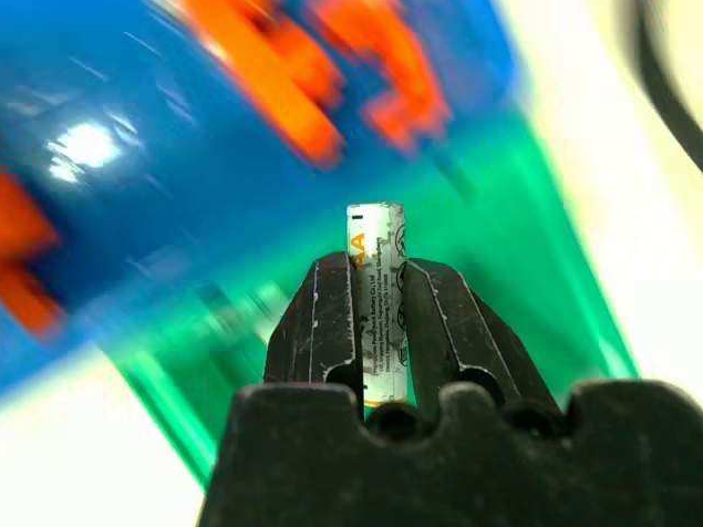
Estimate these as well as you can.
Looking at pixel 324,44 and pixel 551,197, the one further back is pixel 324,44.
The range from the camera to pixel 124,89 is 16.9 cm.
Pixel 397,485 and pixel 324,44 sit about 16.4 cm from each other.
